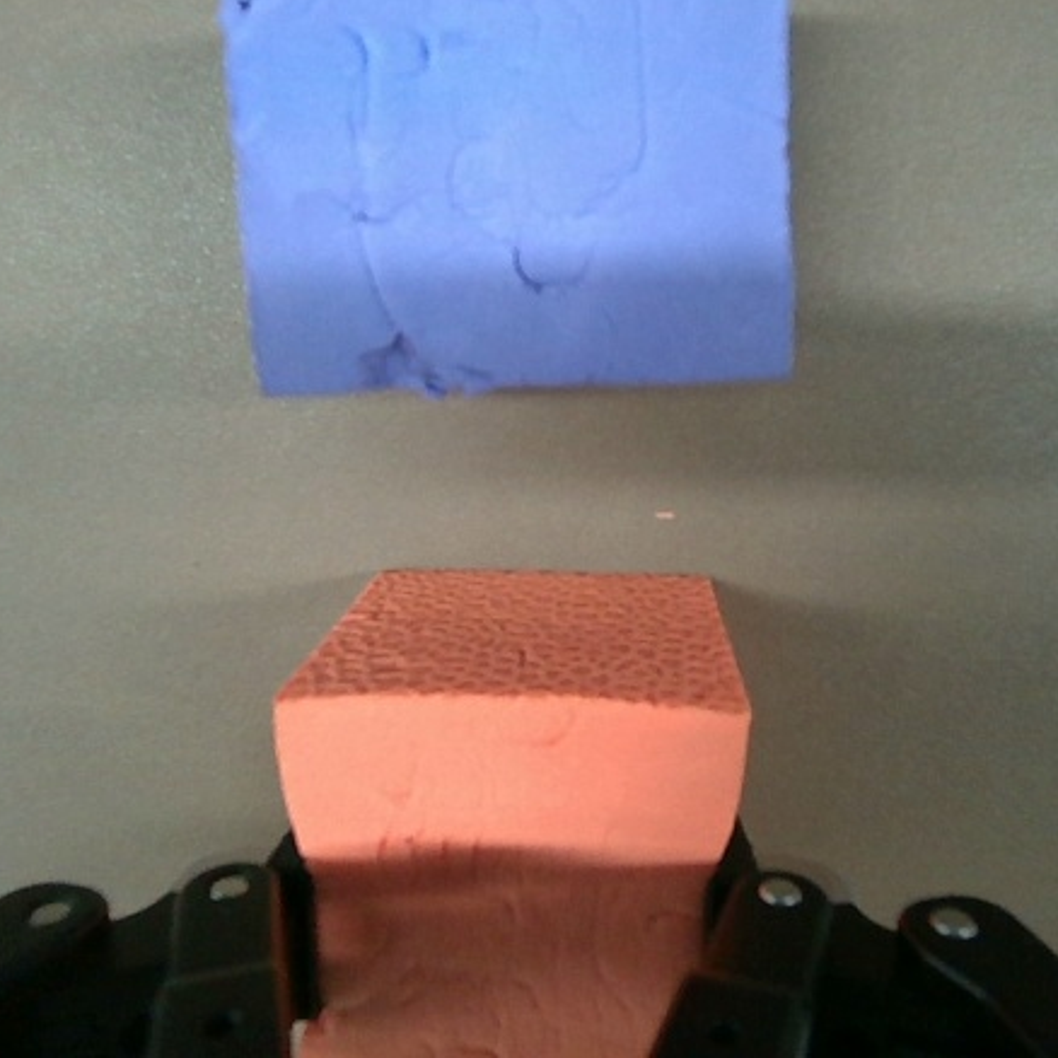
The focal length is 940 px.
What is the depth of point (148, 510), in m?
0.17
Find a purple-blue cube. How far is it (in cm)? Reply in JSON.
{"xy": [518, 138], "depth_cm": 10.1}
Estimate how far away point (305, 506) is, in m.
0.17
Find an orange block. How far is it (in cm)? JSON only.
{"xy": [506, 706], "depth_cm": 11.5}
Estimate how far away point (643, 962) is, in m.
0.12
